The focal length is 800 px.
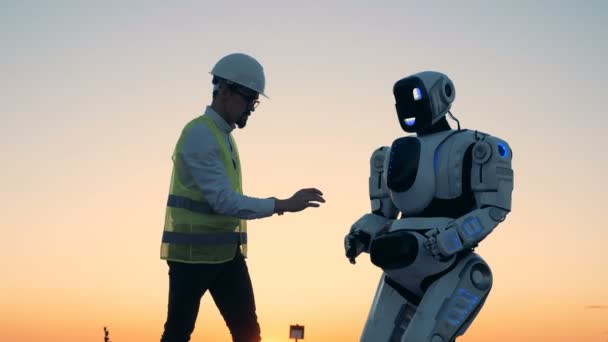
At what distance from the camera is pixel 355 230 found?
25.0 feet

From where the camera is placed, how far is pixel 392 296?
24.0ft

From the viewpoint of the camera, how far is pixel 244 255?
710cm

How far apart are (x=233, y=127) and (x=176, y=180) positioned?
2.58 feet

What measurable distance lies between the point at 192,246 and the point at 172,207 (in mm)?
405

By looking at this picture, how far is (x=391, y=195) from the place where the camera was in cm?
745

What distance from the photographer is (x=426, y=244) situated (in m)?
6.85

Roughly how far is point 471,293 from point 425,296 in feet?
1.30

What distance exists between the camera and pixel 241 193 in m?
7.26

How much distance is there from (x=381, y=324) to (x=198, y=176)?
2.16 meters

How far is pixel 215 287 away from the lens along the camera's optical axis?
7.01m

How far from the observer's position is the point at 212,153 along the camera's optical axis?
677 centimetres

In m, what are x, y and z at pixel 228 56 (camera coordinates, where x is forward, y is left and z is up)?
(7.37, 0.70, 1.06)

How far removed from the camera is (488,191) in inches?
273

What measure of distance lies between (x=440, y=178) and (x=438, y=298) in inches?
41.5

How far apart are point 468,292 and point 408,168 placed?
121 centimetres

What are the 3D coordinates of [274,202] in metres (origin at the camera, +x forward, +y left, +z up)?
(6.82, 0.25, -0.27)

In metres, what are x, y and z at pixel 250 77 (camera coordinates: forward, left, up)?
(7.22, 0.48, 0.85)
